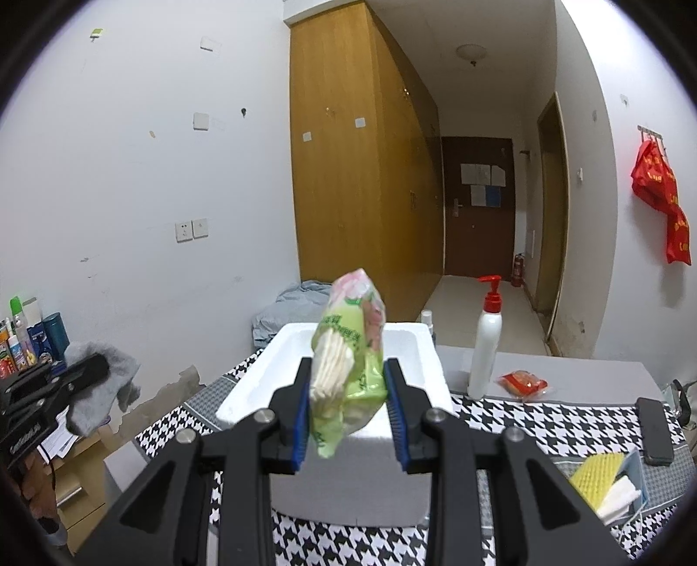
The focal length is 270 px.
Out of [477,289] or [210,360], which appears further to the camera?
[477,289]

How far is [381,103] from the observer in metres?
1.268

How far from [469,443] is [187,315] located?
1258mm

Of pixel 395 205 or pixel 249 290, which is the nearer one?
pixel 249 290

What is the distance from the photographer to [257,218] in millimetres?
1381

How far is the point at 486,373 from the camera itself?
36.4cm

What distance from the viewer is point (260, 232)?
4.654 ft

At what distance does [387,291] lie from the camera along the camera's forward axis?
163.3 centimetres

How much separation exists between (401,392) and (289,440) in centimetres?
4.5

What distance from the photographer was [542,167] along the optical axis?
1916 mm

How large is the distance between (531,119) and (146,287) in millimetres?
3694

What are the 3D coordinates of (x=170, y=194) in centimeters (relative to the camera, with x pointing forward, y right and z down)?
(89.3, -76.2, -43.5)

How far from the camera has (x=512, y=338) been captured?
1953 millimetres

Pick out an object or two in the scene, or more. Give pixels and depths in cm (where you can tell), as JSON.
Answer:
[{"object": "foam box", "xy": [279, 370], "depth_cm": 26.1}, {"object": "red packet", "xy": [523, 383], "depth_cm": 36.5}, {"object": "dark phone", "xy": [654, 431]}, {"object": "houndstooth cloth", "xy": [545, 418], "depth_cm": 30.4}]

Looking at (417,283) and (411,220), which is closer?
(411,220)

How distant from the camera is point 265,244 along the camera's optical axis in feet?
4.798

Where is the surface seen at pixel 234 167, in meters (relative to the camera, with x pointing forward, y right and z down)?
(1.171, -0.592, -0.663)

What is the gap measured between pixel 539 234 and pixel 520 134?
164.4 cm
